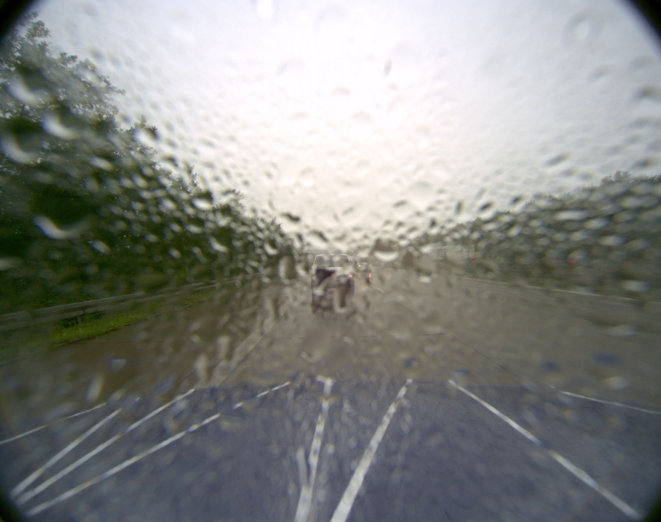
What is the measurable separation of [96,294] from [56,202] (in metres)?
4.47

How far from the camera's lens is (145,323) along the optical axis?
6.47 meters

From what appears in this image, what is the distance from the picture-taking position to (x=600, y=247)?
32.2 meters

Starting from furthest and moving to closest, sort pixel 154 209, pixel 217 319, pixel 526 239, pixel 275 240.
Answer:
1. pixel 526 239
2. pixel 275 240
3. pixel 154 209
4. pixel 217 319

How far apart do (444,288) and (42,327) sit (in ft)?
45.6

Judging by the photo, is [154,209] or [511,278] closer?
[154,209]

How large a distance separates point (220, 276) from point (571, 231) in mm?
53517

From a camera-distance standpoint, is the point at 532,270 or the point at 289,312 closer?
the point at 289,312

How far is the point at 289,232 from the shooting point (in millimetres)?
47995

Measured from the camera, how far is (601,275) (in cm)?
1050

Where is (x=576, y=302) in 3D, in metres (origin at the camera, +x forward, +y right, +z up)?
(7.84, 8.28, -1.32)

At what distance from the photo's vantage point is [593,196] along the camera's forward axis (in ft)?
110

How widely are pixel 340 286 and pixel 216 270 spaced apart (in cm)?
1510

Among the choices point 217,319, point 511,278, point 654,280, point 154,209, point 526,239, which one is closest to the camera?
point 217,319

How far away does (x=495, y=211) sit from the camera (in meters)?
60.7

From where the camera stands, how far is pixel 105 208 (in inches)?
378

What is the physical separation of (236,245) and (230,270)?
3338 mm

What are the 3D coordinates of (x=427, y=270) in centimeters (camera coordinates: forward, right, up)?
(2648, 1092, -76)

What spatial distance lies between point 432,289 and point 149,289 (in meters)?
14.6

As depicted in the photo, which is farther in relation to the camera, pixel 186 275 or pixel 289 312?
pixel 186 275

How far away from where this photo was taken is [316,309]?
790 centimetres

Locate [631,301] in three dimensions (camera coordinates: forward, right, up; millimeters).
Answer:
(8073, 10412, -1302)

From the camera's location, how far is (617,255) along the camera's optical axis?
95.3 feet
